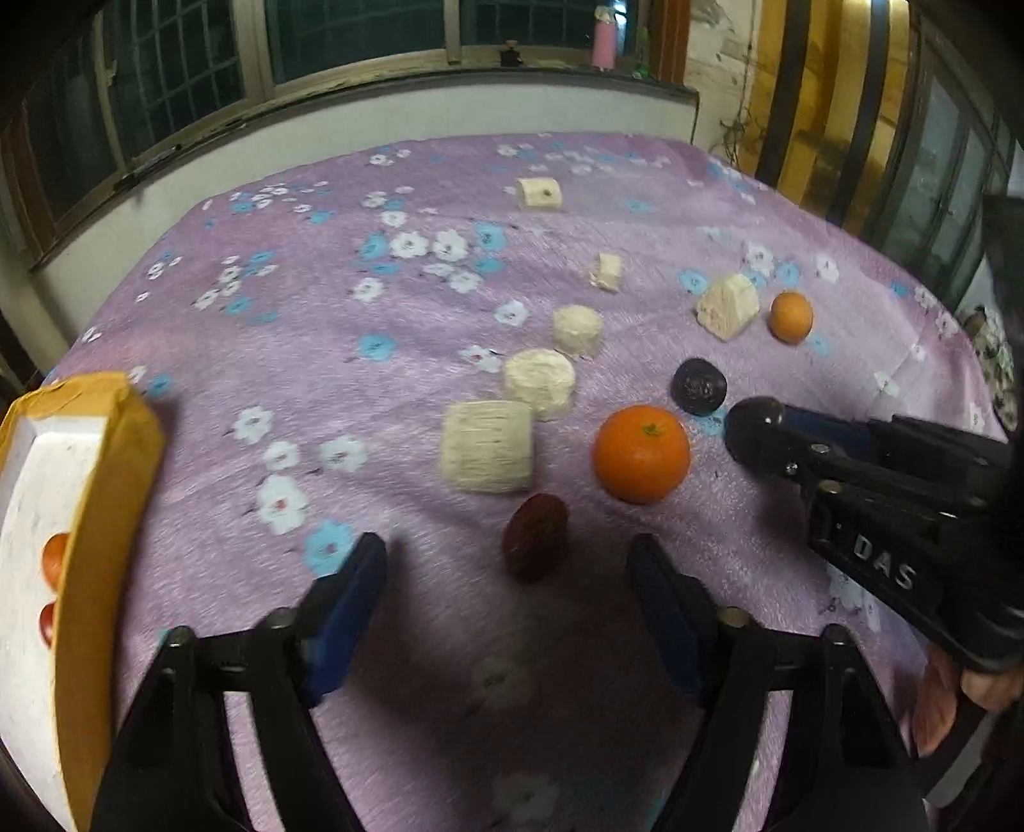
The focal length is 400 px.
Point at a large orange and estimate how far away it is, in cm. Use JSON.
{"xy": [642, 452], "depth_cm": 11.7}
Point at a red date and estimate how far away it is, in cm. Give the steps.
Pixel: (534, 535)
Edge pixels: (513, 578), (560, 499)
Size in the image = √((560 − 513)² + (578 − 499)²) = 92 px
Actual size ≈ 2.8 cm
Depth = focal length × actual size ÷ size in the image = 400 × 2.8 ÷ 92 = 12.2 cm
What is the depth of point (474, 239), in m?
0.223
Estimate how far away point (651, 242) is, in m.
0.231
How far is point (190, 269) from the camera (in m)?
0.260
